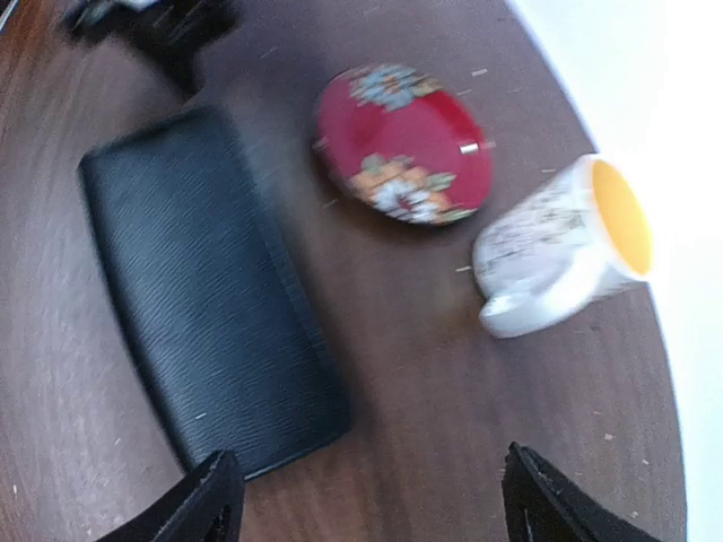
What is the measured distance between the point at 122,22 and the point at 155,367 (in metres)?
0.192

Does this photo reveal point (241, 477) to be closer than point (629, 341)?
Yes

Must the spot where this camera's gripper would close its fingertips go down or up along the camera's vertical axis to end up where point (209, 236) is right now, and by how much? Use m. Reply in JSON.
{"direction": "up", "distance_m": 0.074}

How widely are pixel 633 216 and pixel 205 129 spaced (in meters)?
0.310

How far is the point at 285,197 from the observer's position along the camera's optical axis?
0.920ft

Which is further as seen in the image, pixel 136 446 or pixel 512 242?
pixel 512 242

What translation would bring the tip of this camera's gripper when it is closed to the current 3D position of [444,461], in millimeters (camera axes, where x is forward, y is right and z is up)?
(156, 54, -84)

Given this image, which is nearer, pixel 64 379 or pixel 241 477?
pixel 241 477

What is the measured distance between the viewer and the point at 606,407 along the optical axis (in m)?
0.316

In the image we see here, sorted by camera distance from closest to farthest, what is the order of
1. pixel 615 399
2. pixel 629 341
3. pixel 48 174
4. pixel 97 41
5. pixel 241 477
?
pixel 241 477 → pixel 97 41 → pixel 48 174 → pixel 615 399 → pixel 629 341

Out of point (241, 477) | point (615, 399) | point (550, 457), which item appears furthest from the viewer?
point (615, 399)

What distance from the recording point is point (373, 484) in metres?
0.227

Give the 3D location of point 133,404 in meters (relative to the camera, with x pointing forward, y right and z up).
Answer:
(0.196, -0.144, -0.084)

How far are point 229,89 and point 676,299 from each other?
0.548 m

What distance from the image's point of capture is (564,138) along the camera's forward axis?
1.459ft

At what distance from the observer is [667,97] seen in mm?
337

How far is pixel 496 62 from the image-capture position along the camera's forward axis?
1.498ft

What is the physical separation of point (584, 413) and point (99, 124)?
1.637 feet

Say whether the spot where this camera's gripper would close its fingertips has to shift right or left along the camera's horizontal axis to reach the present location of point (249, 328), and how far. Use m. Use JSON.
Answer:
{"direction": "left", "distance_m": 0.068}

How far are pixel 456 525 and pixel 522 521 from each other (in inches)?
7.89

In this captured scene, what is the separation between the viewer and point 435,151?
0.333m

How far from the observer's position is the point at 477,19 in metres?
0.493

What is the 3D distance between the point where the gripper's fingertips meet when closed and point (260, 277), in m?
0.151

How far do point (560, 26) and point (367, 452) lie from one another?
0.610 meters

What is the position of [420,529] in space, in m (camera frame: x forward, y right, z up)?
(0.225, 0.038, -0.183)

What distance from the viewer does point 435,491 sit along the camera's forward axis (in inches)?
9.36

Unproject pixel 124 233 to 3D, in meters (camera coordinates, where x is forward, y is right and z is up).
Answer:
(0.200, -0.147, 0.022)
